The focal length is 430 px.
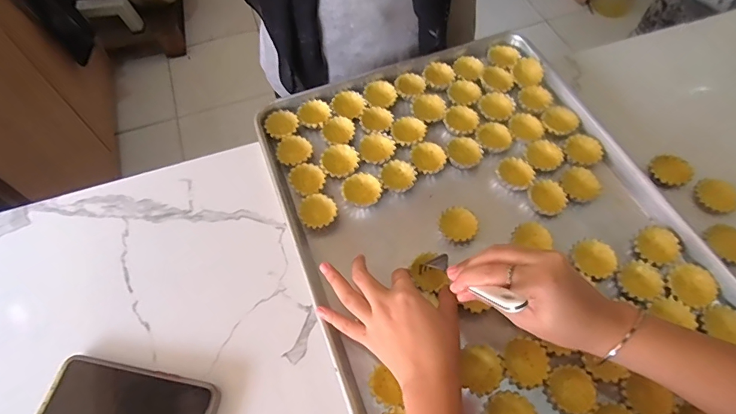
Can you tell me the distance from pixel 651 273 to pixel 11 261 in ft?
2.282

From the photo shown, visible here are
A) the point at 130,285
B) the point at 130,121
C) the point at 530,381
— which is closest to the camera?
the point at 530,381

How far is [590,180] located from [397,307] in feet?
0.958

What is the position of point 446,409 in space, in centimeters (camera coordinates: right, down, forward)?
(6.1, 15.6, 33.3)

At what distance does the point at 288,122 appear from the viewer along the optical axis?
571 millimetres

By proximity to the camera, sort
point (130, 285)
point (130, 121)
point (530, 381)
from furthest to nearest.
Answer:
point (130, 121) > point (130, 285) > point (530, 381)

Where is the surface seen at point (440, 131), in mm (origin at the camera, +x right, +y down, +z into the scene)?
(95, -99, 573)

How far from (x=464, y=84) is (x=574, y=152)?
0.169 meters

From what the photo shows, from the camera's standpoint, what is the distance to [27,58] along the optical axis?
1098 mm

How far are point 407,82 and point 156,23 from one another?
1549mm

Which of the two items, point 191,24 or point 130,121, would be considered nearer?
point 130,121

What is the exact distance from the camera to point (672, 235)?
0.460 metres

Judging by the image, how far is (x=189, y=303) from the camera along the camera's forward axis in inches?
18.35

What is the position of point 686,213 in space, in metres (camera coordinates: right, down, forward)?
(0.366, 0.008, 0.498)

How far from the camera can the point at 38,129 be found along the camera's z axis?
1.042 m

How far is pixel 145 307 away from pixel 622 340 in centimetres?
44.9

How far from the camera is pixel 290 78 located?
68.1cm

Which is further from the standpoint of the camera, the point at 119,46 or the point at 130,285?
the point at 119,46

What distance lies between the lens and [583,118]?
0.545 metres

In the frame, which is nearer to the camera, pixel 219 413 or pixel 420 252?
pixel 219 413

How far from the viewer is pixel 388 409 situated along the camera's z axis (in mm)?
393

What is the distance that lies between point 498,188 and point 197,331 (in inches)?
14.82

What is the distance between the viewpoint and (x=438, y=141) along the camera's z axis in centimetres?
57.9
